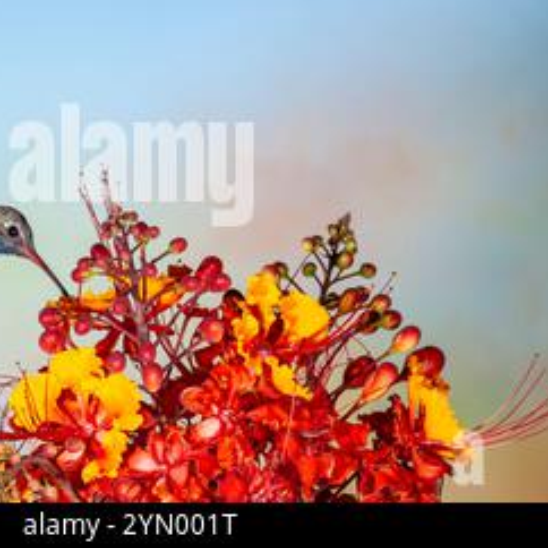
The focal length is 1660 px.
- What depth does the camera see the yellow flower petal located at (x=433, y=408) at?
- 0.491 m, roughly.
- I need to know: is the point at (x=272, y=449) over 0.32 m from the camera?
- Yes.
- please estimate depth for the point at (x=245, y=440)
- Maybe 0.474 m.
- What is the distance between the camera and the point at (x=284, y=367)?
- Depth: 0.482 m.
